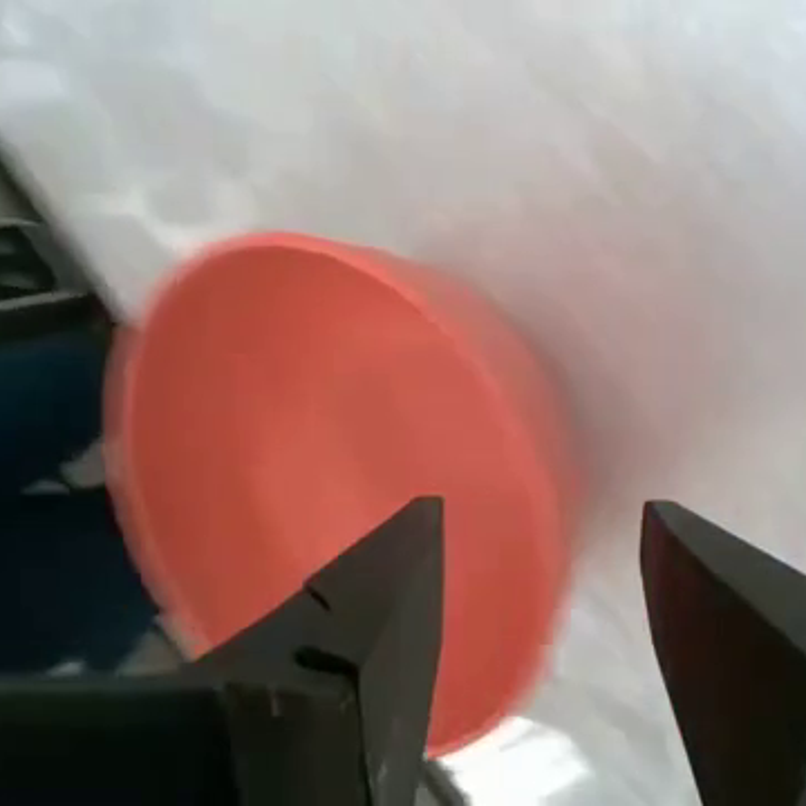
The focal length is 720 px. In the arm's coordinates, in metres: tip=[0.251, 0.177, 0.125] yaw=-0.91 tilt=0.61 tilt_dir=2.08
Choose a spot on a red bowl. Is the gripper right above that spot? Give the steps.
Red bowl: pixel (327, 469)
Where the gripper would land: (749, 378)
Gap right in the image ≈ -0.133 m
Gap up in the image ≈ -0.044 m
Image right, in the arm's axes = (cos(yaw), sin(yaw)) = (cos(-0.91), sin(-0.91)) = (0.614, -0.790)
Image up, in the arm's axes = (-sin(yaw), cos(yaw)) = (0.790, 0.614)
Move = gap right × image right + gap up × image up = -0.133 × (0.614, -0.790) + (-0.044) × (0.790, 0.614) = (-0.116, 0.078) m
Target = tip + move = (0.251, 0.177) + (-0.116, 0.078) = (0.135, 0.255) m
Length of the move = √((-0.116)² + 0.078²) = 0.140 m
Lined up (within 0.02 m)? 0.140 ≥ 0.02, so no
